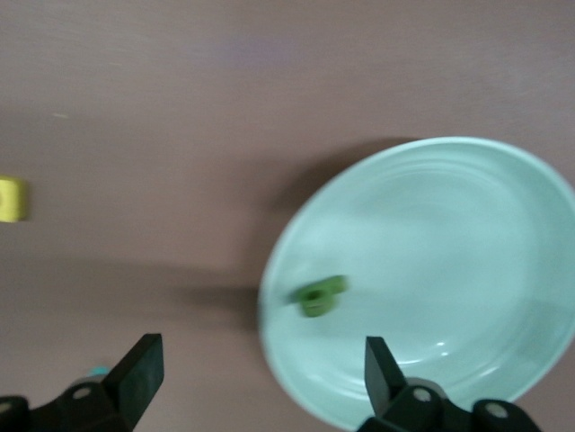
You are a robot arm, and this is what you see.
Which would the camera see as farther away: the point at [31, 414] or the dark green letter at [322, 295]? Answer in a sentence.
Of the two, the point at [31, 414] and the dark green letter at [322, 295], the farther is the dark green letter at [322, 295].
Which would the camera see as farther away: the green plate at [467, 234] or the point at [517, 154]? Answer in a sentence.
Of the two, the green plate at [467, 234] and the point at [517, 154], the farther is the green plate at [467, 234].
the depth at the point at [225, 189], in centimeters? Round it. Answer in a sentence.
The estimated depth of the point at [225, 189] from the camera is 20 centimeters.
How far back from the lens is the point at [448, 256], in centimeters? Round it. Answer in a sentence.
In this image, the depth of the point at [448, 256] is roughly 22 centimeters.
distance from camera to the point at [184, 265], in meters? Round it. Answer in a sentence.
Relative to the camera, the point at [184, 265] sits at a depth of 0.21 meters.
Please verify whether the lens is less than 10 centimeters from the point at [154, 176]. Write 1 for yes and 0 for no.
0
